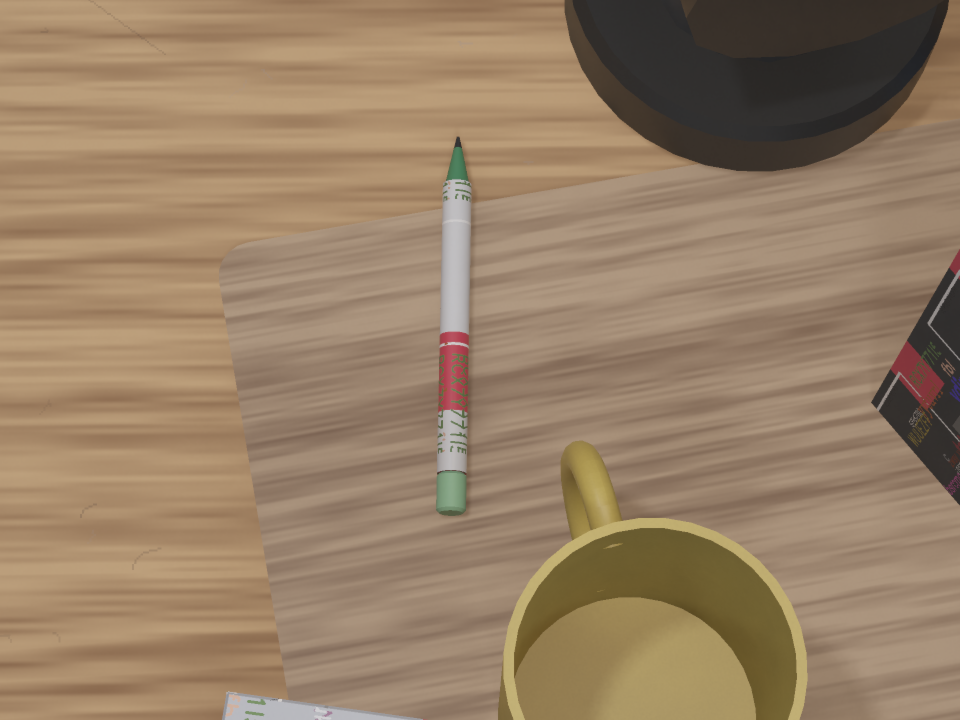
**i need the depth for the mug seen at (648, 621)**
From the look of it, the mug seen at (648, 621) is 79.4 cm from the camera.

**What's the 3D distance the surface at (896, 26) to the mug seen at (648, 621)?**
The distance from the surface at (896, 26) to the mug seen at (648, 621) is 21.9 cm.

**What is the distance between the camera and the surface at (599, 87)?**
From where the picture was taken, the surface at (599, 87) is about 84.3 cm away.

**Can you tell how far the pen seen at (454, 338) is from the camera?**
From the lens, the pen seen at (454, 338) is about 81.6 cm away.

**Say the depth of the surface at (541, 618).**
The camera is separated from the surface at (541, 618) by 76.1 cm.

**need distance the surface at (732, 134) to the pen seen at (454, 338)**
The surface at (732, 134) and the pen seen at (454, 338) sit about 11.6 cm from each other.

